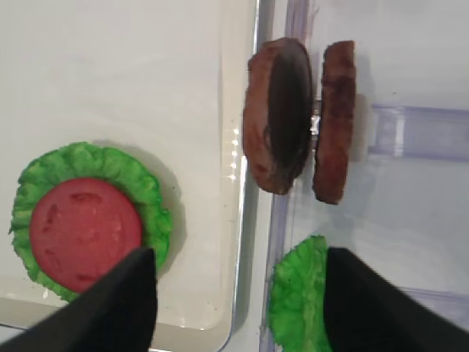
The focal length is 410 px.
Input: Sideways adjustment for the lettuce leaf at pixel (298, 291) (inches)?
Output: right: 1.6
Input: Suppose you drive the end effector forward by 7 in. Would you still come up short of the lettuce leaf at pixel (298, 291)?
Output: No
Input: Robot, how far up or down in your own frame do you need to shift to line up with the lettuce leaf at pixel (298, 291) (inches)?
Output: down: 4.1
